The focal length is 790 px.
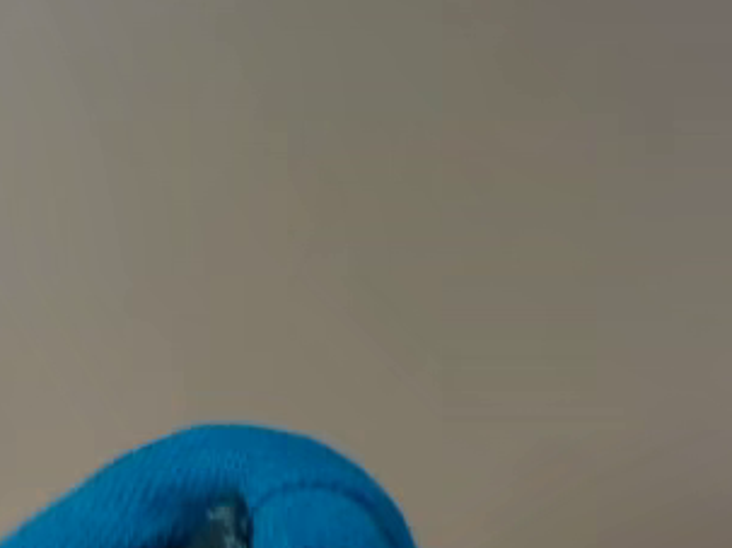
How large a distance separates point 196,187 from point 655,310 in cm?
24.7

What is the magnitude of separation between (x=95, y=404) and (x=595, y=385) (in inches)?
12.36

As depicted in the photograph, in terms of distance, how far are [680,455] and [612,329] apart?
0.110 meters

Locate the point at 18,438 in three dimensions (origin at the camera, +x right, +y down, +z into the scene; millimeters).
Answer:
(-249, 118, 539)

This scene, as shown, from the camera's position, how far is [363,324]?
0.448 meters

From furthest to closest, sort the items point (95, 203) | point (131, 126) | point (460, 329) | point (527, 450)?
point (527, 450), point (460, 329), point (95, 203), point (131, 126)

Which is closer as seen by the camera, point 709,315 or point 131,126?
point 131,126

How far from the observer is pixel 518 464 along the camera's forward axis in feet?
1.668

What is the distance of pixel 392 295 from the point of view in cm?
43.3

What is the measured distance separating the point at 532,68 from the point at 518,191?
0.206 feet

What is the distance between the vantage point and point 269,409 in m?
0.497

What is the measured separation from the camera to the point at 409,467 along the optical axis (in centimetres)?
51.9

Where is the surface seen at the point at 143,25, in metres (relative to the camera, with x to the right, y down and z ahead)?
(-0.103, -0.115, 0.348)

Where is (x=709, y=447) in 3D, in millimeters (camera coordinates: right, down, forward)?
(199, 101, 486)

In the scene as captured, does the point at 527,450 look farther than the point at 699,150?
Yes

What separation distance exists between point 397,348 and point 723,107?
20.7cm

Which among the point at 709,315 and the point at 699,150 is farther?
the point at 709,315

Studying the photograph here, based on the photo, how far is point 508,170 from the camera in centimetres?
38.1

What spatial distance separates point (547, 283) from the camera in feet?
1.376

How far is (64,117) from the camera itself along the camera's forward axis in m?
0.380

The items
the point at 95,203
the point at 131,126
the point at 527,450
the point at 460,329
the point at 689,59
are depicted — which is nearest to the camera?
the point at 689,59

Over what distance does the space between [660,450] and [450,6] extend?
0.987 ft

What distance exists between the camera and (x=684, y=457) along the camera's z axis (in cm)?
49.2
